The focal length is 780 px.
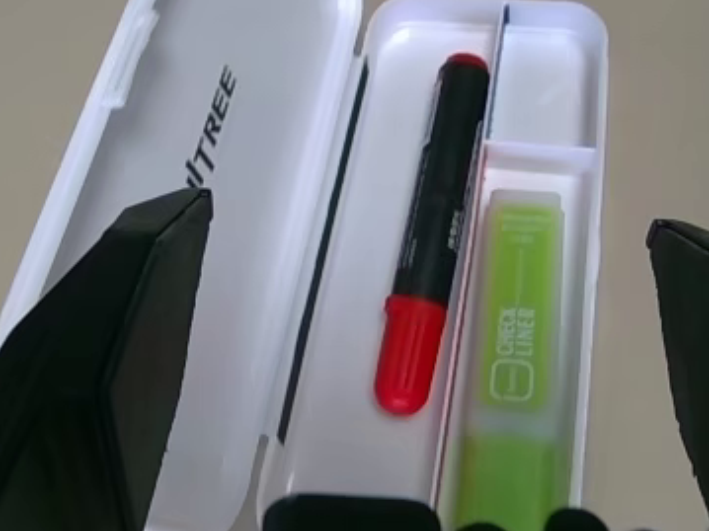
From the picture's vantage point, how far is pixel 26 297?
16.7 cm

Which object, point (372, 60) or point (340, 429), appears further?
point (372, 60)

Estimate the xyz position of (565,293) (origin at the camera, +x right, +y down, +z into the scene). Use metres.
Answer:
(0.066, 0.008, 0.243)

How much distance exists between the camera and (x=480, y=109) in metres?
0.263

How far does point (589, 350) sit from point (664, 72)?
0.361 ft

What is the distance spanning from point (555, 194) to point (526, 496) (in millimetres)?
98

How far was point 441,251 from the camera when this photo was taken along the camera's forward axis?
0.241 metres

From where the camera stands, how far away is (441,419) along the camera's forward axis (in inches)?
9.17

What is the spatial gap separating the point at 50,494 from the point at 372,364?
16.8cm

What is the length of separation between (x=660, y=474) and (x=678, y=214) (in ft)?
0.273

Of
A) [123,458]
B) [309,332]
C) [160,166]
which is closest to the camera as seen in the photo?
[123,458]

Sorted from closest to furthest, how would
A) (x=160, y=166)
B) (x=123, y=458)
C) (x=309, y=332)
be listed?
(x=123, y=458)
(x=160, y=166)
(x=309, y=332)

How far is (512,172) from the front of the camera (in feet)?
0.857

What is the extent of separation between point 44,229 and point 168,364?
3.32 inches

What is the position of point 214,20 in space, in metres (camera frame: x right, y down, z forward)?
(-0.041, -0.072, 0.224)

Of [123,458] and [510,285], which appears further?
[510,285]

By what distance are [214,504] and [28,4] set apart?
24.4 centimetres

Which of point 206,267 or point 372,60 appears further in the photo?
point 372,60

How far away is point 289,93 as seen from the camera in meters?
0.255

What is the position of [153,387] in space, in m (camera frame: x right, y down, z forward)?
(-0.024, 0.015, 0.097)

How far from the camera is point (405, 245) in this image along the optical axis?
0.805 ft

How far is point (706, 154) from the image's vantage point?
256mm

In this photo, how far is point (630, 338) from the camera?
0.775 ft
